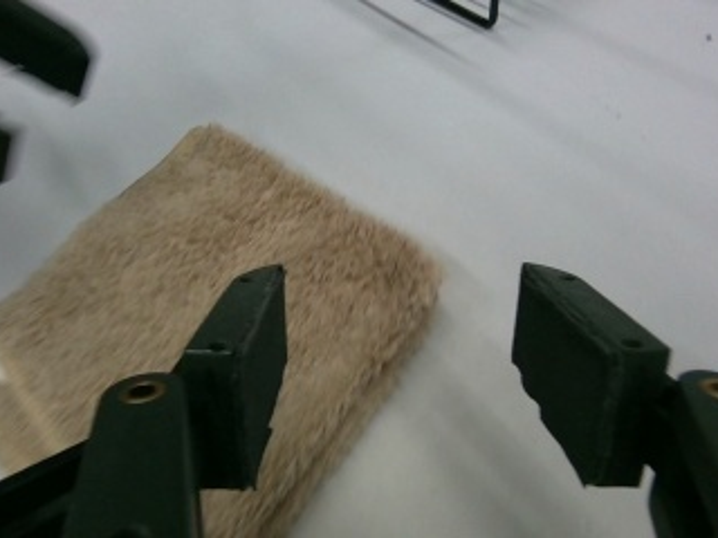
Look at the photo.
Between the spot at pixel (290, 310) and the spot at pixel (205, 429), what's closest to the camera?
The spot at pixel (205, 429).
Is the camera closer to the spot at pixel (79, 137) than to the spot at pixel (517, 133)? (yes/no)
No.
What depth would a depth sensor at the camera report for the spot at pixel (532, 191)?
Approx. 18.7 cm.
If you stretched a string from the spot at pixel (205, 429) straight to the spot at pixel (517, 133), how long would it be?
Approx. 18.0 cm.
ok so the spot at pixel (488, 86) and the spot at pixel (111, 272), which one is further away from the camera in this shot
The spot at pixel (488, 86).
